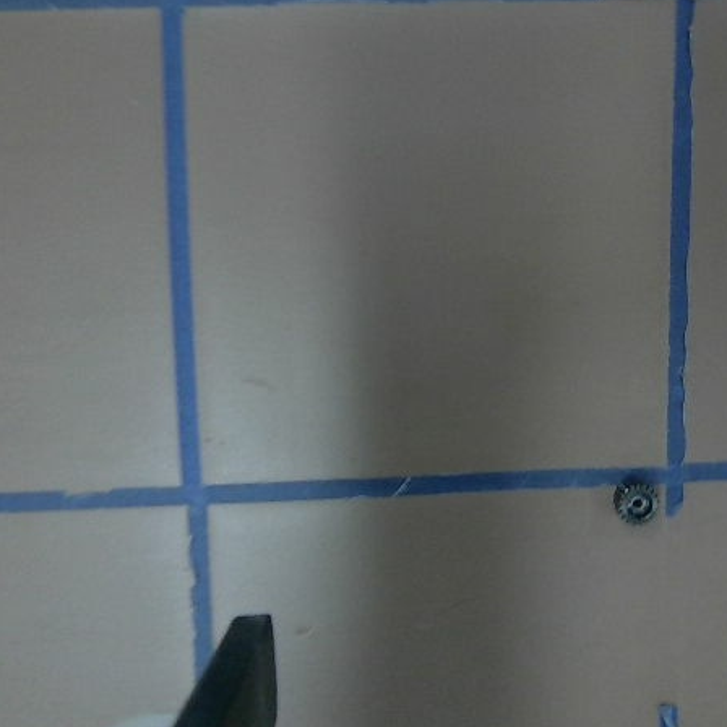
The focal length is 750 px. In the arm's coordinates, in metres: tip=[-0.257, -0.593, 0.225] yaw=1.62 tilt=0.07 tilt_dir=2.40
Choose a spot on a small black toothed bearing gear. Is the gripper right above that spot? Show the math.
Small black toothed bearing gear: at (636, 500)
Spot straight below the gripper: (448, 442)
Error right in the picture ~ 0.096 m
Error up in the picture ~ -0.034 m
Picture right, in the arm's axes = (cos(yaw), sin(yaw)) = (cos(1.62), sin(1.62)) = (-0.049, 0.999)
Picture up, in the arm's axes = (-sin(yaw), cos(yaw)) = (-0.999, -0.049)
Move = error right * picture right + error up * picture up = 0.096 * (-0.049, 0.999) + (-0.034) * (-0.999, -0.049) = (0.029, 0.098) m
New position = tip + move = (-0.257, -0.593) + (0.029, 0.098) = (-0.228, -0.495) m
Distance to move = sqrt(0.029**2 + 0.098**2) = 0.102 m
Lined up (within 0.02 m)? 0.102 >= 0.02, so no
